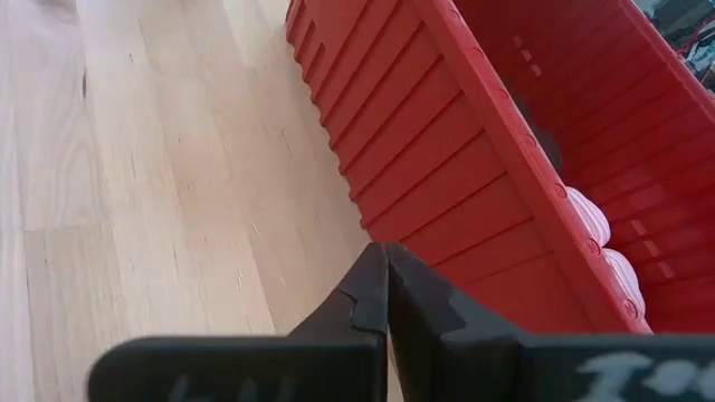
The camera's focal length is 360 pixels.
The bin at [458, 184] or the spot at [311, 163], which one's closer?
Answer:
bin at [458, 184]
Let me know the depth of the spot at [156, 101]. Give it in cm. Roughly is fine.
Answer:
32
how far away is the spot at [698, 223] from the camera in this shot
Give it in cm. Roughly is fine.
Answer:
46
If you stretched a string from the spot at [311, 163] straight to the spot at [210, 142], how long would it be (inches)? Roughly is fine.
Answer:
4
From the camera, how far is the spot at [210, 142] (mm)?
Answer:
325
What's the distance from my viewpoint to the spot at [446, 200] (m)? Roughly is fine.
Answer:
0.26
